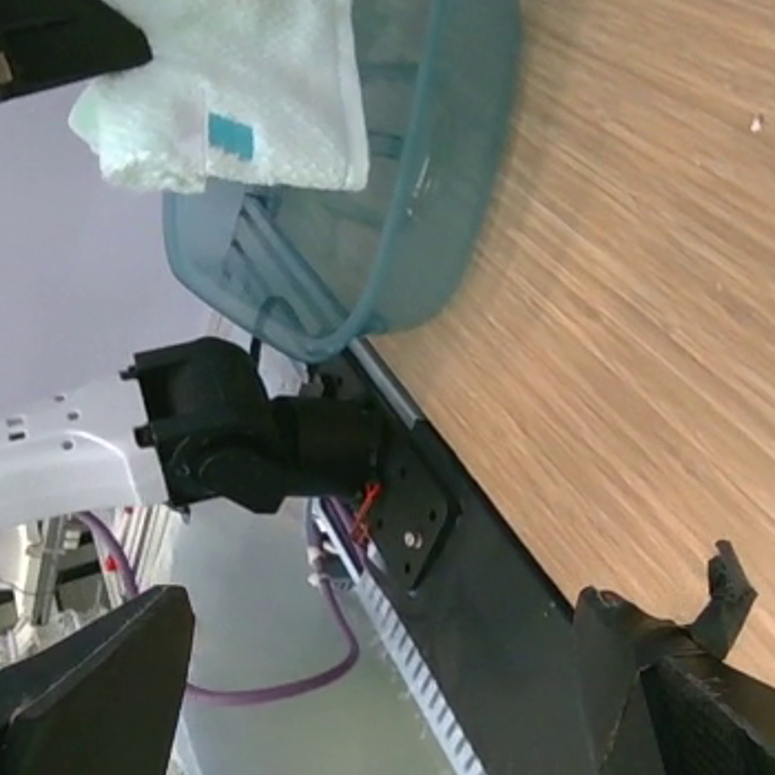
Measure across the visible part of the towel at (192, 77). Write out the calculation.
Actual size ≈ 11.7 cm
Endpoints: (98, 77), (357, 77)
Size in pixels = 357 - 98 = 259 px
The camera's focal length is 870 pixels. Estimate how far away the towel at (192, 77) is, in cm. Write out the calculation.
Depth = focal length * actual size / size in pixels = 870 * 11.7 / 259 = 39.3 cm
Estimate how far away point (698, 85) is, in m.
0.349
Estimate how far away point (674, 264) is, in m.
0.359
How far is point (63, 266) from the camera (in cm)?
71.8
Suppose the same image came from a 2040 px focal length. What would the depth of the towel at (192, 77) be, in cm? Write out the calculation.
Depth = focal length * actual size / size in pixels = 2040 * 11.7 / 259 = 92.2 cm
